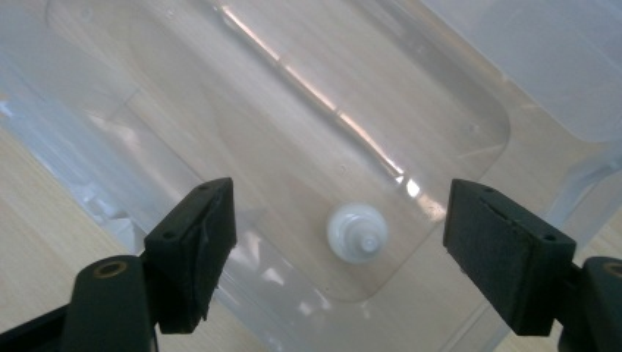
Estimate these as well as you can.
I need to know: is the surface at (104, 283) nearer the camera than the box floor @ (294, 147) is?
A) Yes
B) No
A
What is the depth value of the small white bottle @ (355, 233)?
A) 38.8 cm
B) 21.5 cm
B
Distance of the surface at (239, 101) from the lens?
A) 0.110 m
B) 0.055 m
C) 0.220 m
C
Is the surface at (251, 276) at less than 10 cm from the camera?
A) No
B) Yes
A
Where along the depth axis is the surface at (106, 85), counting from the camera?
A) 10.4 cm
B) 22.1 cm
B
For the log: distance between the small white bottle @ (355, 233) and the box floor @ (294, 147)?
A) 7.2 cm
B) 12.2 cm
A
